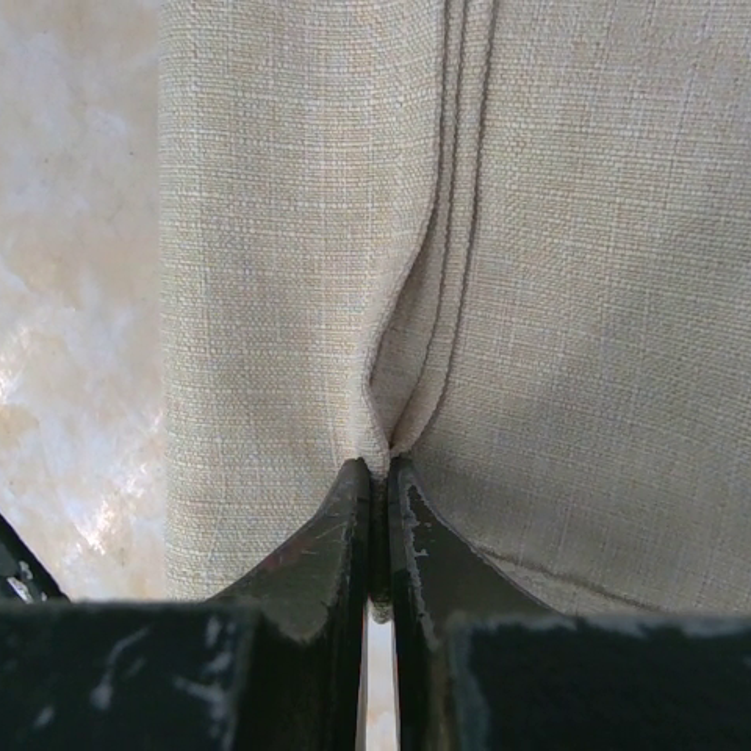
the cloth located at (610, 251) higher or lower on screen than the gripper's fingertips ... Higher.
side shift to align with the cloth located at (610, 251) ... 4.2 centimetres right.
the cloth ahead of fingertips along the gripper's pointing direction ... 1.8 centimetres.
